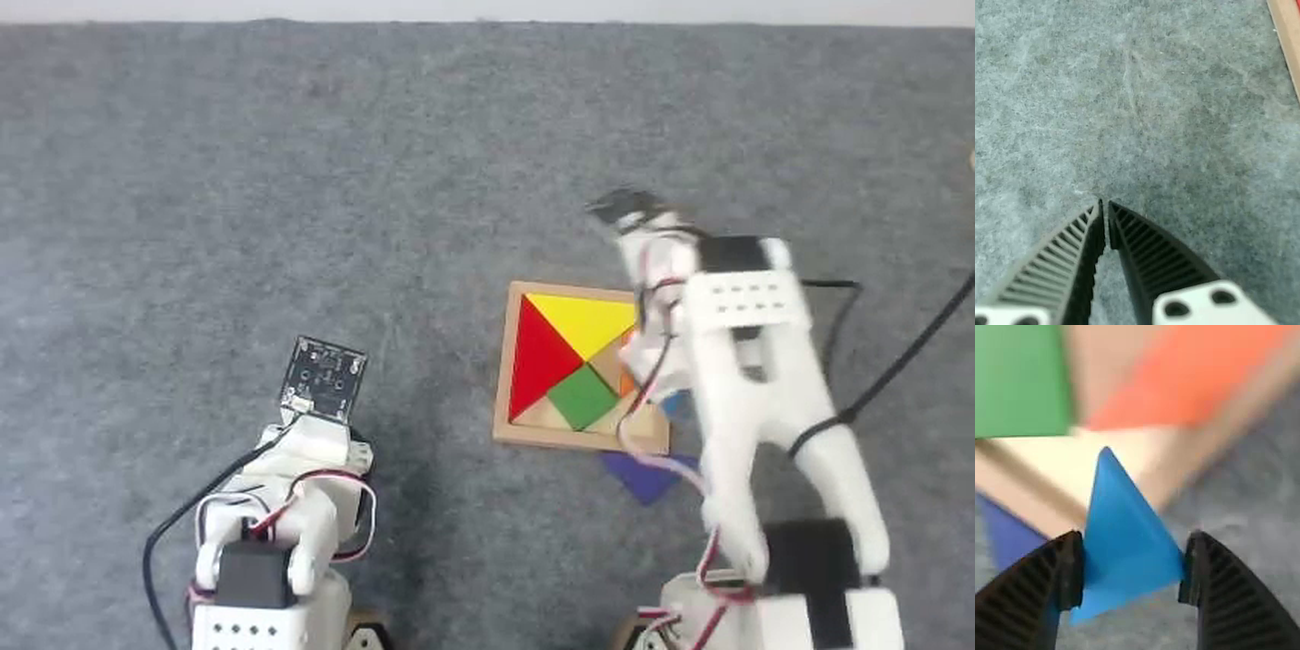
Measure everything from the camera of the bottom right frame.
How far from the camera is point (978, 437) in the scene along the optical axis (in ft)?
0.514

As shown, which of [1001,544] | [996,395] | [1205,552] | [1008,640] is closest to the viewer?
[1008,640]

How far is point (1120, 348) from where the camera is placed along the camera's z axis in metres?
0.142

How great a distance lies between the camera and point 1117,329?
0.140 meters

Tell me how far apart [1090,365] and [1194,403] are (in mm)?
33

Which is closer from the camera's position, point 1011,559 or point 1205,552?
point 1205,552

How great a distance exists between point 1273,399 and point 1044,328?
74 mm

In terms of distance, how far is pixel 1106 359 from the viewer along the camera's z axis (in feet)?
0.471

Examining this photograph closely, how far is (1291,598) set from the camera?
0.196m

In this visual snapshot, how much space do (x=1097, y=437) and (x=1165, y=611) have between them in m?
0.077

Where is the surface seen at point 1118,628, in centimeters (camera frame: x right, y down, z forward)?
(-0.8, 5.6, 19.8)

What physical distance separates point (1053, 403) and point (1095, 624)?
93 mm

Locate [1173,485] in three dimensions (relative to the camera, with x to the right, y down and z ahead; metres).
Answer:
(0.012, -0.001, 0.165)

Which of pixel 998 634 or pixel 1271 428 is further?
pixel 1271 428

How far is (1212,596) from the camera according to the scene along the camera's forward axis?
0.106 meters

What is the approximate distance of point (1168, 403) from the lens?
5.90 inches

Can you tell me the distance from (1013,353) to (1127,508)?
59 millimetres

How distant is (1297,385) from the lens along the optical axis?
0.157 meters

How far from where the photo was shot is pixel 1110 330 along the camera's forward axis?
0.460 ft

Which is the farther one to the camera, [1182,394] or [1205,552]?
[1182,394]

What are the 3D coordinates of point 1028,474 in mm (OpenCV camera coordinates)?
(-36, -4, 165)

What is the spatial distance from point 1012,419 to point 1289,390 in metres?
0.087

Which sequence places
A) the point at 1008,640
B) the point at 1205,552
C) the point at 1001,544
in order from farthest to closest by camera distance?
the point at 1001,544 → the point at 1205,552 → the point at 1008,640
